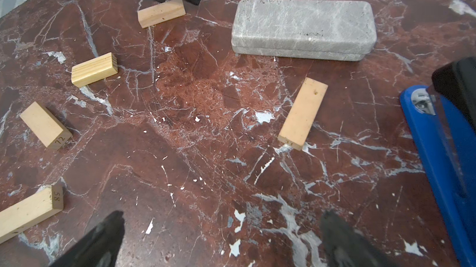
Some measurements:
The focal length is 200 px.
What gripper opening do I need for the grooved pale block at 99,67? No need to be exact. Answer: About 0.03 m.
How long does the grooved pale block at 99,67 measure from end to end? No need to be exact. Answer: About 0.06 m.
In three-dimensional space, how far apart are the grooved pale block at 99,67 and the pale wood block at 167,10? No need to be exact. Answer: About 0.13 m.
